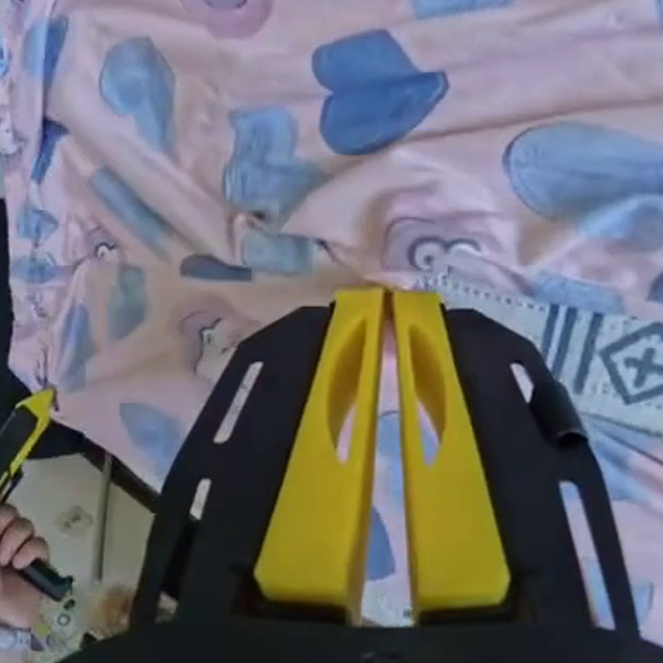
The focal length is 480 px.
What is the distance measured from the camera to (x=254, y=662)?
48mm

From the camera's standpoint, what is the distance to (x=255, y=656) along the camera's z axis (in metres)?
0.049

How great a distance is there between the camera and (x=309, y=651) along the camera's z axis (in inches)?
1.93

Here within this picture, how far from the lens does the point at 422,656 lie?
0.047 m

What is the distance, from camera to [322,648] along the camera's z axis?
49mm
